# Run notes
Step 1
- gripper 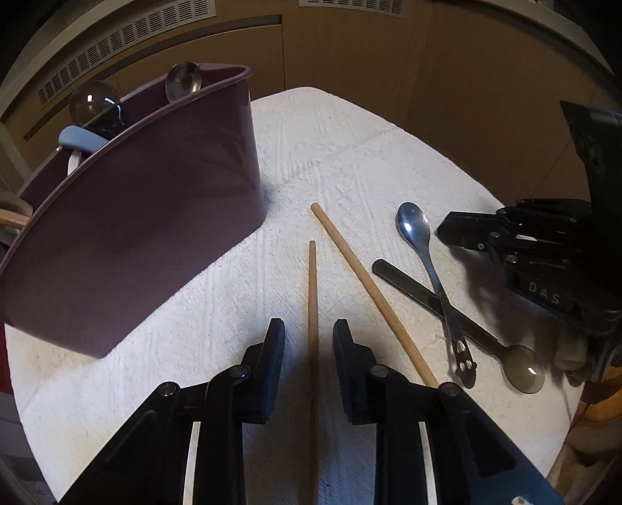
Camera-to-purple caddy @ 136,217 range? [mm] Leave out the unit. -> 87
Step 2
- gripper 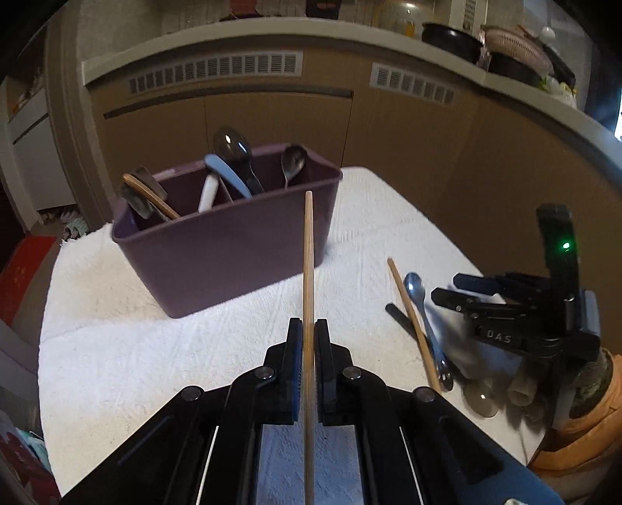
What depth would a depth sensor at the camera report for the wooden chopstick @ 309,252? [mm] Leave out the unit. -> 149
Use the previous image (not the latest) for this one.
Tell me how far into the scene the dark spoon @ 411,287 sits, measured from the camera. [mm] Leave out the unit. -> 146
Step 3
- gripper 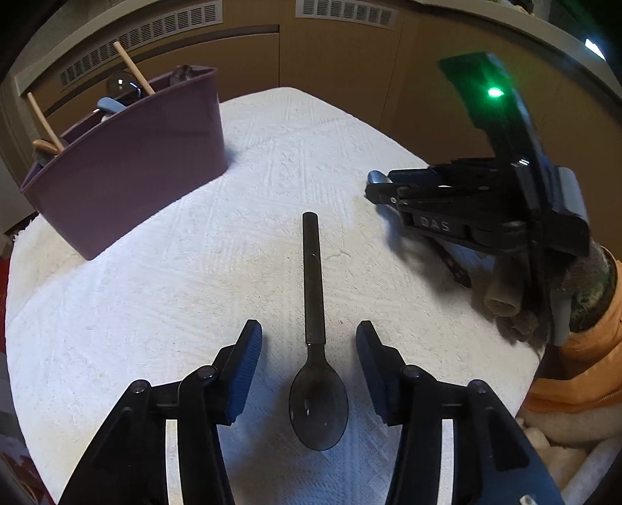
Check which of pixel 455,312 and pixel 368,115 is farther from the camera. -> pixel 368,115
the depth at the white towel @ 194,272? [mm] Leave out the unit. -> 161
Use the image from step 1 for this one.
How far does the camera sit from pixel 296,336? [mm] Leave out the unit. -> 132
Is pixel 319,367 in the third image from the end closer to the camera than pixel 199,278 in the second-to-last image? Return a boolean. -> True
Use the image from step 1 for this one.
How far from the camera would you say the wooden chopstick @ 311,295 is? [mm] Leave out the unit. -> 144
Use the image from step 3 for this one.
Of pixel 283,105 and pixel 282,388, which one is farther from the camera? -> pixel 283,105
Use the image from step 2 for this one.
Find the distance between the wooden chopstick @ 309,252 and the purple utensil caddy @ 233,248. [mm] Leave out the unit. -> 69
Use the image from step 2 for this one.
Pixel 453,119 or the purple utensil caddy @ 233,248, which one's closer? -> purple utensil caddy @ 233,248
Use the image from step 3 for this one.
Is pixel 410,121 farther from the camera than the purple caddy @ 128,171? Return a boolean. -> True
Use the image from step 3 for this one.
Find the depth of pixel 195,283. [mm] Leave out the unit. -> 157
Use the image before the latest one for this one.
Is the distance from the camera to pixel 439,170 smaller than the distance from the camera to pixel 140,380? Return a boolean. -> False
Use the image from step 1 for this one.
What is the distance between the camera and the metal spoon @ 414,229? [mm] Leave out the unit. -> 162
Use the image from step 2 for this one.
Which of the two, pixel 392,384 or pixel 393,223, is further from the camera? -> pixel 393,223
